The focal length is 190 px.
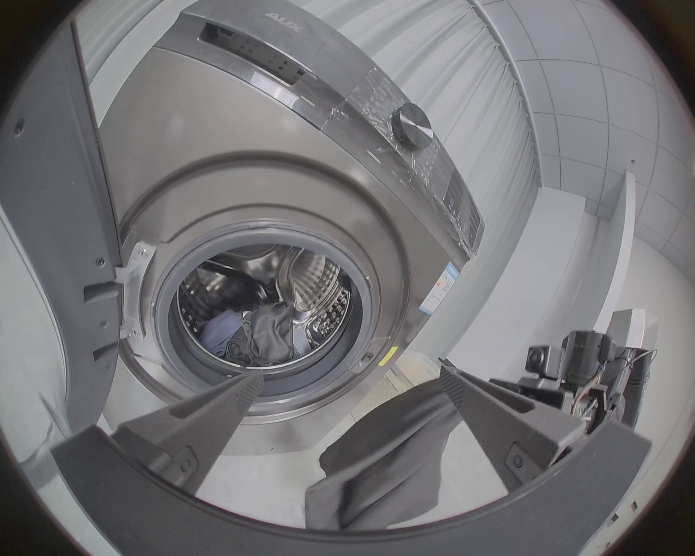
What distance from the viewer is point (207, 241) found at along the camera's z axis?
160 mm

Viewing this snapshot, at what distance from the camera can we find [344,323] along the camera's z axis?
0.373 meters

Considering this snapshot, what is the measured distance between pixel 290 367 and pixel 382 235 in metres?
0.327

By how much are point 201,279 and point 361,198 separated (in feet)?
1.523

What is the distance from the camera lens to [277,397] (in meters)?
0.304

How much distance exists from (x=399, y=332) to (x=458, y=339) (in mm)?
2166

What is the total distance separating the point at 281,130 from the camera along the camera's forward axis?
0.143 metres

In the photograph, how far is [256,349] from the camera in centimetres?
36.0

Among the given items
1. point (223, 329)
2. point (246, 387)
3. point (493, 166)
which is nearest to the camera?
point (246, 387)

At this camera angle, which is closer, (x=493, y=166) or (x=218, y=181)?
(x=218, y=181)

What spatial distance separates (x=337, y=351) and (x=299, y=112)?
1.222 feet

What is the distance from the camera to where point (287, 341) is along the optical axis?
455mm

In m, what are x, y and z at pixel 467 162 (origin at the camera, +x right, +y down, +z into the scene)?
(0.763, -0.728, 0.950)

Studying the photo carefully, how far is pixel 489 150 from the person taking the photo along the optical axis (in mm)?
1004

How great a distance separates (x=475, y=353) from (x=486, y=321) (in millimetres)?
387

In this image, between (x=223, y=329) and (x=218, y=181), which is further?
(x=223, y=329)

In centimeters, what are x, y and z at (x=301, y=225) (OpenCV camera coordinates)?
(-5.0, -5.7, 20.0)

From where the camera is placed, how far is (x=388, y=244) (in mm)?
264

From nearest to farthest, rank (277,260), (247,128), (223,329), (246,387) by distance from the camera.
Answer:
(246,387), (247,128), (223,329), (277,260)

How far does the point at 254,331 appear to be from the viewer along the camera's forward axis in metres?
0.376

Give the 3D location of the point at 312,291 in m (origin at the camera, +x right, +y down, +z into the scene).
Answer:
(-0.112, 0.048, 0.611)

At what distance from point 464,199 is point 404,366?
0.874 meters

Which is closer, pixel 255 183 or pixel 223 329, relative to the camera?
pixel 255 183
